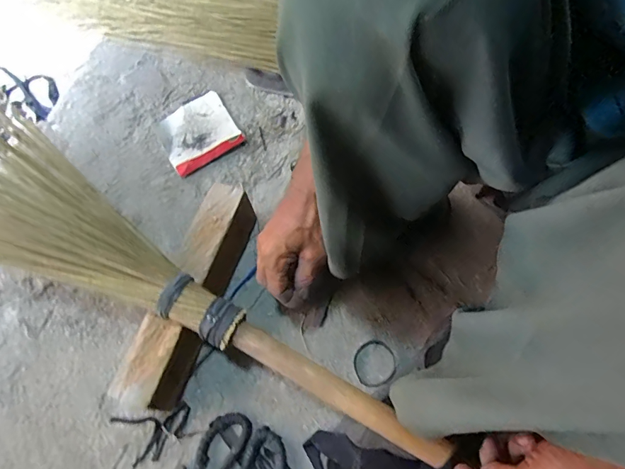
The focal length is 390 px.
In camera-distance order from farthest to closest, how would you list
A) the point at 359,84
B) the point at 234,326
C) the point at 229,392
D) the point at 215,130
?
the point at 215,130 → the point at 229,392 → the point at 234,326 → the point at 359,84

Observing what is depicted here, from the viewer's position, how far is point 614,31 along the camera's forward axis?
0.25 m

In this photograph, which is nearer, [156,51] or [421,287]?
[421,287]

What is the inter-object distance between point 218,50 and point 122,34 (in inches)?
7.77

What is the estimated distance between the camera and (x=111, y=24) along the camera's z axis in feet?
2.63

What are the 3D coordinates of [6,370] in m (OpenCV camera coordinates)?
(-0.437, 0.195, 0.581)

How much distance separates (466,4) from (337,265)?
0.898 feet

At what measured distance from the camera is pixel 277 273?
43.0 centimetres

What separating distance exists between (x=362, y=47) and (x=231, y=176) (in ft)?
1.80

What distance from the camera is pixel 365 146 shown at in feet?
0.77

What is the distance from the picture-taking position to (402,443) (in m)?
0.42

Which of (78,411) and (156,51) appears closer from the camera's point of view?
(78,411)

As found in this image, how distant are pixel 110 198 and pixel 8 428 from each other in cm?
35.6

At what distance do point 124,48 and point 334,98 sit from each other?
779 millimetres

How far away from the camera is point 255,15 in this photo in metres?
0.78

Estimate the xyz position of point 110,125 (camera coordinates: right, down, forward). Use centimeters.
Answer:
(-36.5, -19.7, 73.2)

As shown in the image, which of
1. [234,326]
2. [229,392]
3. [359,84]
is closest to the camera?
[359,84]

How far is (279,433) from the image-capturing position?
20.41 inches

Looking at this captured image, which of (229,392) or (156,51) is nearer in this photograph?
(229,392)

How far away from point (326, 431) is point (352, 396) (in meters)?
0.09

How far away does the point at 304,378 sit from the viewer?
1.450ft

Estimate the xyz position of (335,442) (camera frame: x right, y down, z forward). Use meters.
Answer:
(0.029, 0.256, 0.485)

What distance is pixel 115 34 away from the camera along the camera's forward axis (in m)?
0.80
